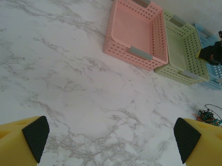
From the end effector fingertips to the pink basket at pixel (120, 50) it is 13.0 inches.
